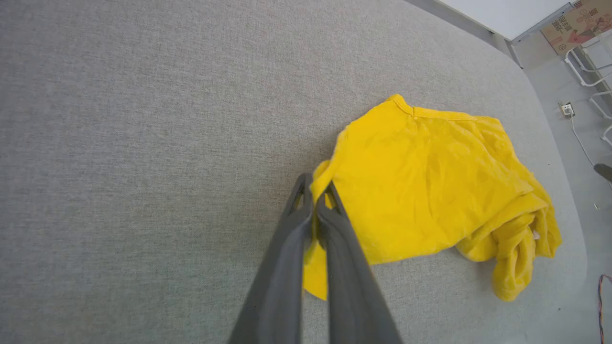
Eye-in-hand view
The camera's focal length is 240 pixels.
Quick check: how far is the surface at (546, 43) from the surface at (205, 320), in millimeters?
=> 2210 millimeters
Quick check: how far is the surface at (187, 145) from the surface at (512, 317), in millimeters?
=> 386 millimeters
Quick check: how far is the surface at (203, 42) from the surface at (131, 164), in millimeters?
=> 103 millimeters
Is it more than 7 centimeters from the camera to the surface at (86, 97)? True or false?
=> true
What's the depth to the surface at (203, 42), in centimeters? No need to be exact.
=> 17 centimeters
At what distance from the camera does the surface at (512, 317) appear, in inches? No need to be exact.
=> 10 inches
